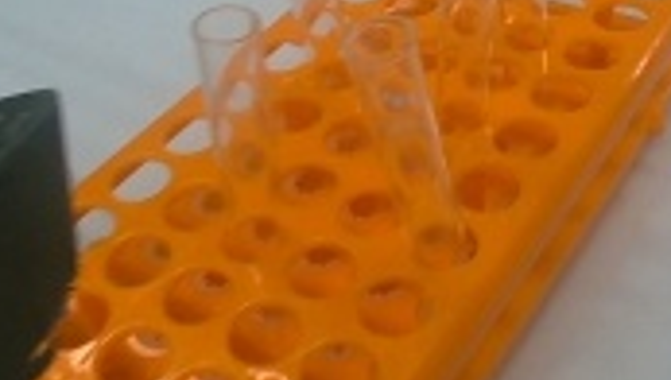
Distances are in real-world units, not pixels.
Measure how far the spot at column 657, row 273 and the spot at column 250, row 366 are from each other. The distance separating the spot at column 657, row 273 and the spot at column 250, row 366 is roughly 0.135 m.
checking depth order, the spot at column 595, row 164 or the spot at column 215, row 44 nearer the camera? Between the spot at column 595, row 164 and the spot at column 215, row 44, the one more in the foreground is the spot at column 215, row 44.
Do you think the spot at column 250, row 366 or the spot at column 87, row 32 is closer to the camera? Comparing the spot at column 250, row 366 with the spot at column 87, row 32, the nearer to the camera is the spot at column 250, row 366.
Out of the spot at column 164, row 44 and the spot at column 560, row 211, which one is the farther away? Of the pair the spot at column 164, row 44 and the spot at column 560, row 211, the one farther out is the spot at column 164, row 44.
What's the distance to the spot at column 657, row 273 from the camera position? The spot at column 657, row 273 is at a depth of 0.260 m.
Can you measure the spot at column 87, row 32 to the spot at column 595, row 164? In the real scene, the spot at column 87, row 32 and the spot at column 595, row 164 are separated by 0.262 m, point to point.
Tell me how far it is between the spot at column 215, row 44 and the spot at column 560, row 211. The spot at column 215, row 44 and the spot at column 560, row 211 are 0.106 m apart.
